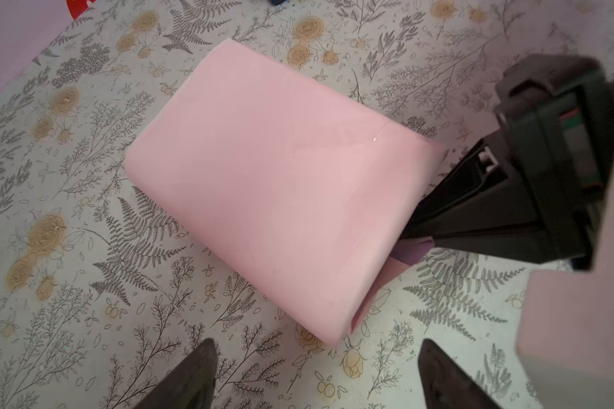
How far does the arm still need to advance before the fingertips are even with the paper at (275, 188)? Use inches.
Estimated 3 inches.
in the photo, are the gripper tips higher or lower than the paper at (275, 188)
The gripper tips are lower in the photo.
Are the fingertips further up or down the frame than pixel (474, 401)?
In the frame, the fingertips appear further up.
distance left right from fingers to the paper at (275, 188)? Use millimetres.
It comes to 26 millimetres to the left.
